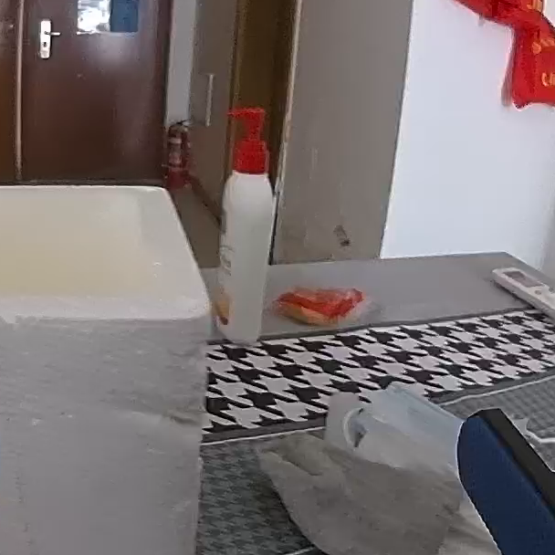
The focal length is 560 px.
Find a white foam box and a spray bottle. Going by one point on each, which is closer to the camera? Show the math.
White foam box: pixel (55, 313), depth ≈ 18.0 cm
Spray bottle: pixel (247, 205), depth ≈ 45.0 cm
Compare the depths: 18.0 < 45.0
Answer: white foam box
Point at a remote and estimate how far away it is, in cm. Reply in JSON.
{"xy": [521, 284], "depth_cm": 61.9}
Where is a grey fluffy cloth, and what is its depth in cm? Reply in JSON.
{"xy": [380, 518], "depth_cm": 27.6}
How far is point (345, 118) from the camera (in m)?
1.79
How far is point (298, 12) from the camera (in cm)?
209.0
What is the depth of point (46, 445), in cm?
19.5
